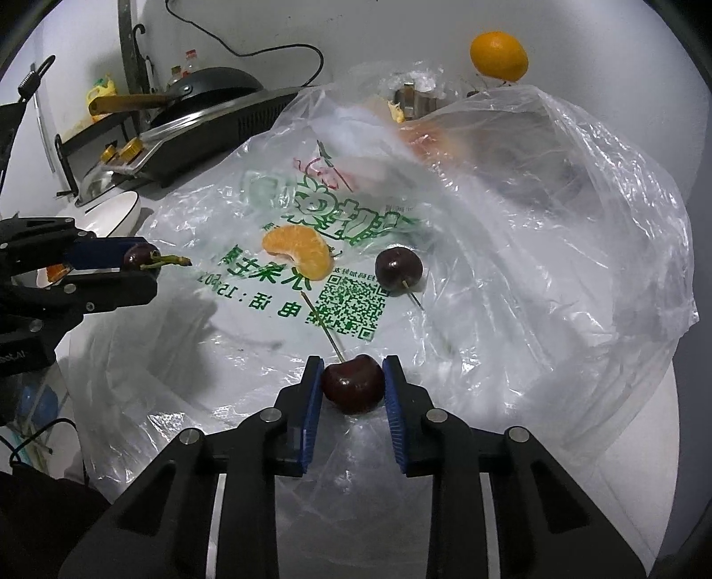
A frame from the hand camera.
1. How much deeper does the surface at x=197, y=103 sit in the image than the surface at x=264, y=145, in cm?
18.6
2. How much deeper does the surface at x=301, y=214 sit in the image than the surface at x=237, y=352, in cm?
8.5
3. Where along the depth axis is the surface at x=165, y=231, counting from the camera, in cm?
19.3
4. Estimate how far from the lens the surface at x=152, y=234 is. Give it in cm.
18.3
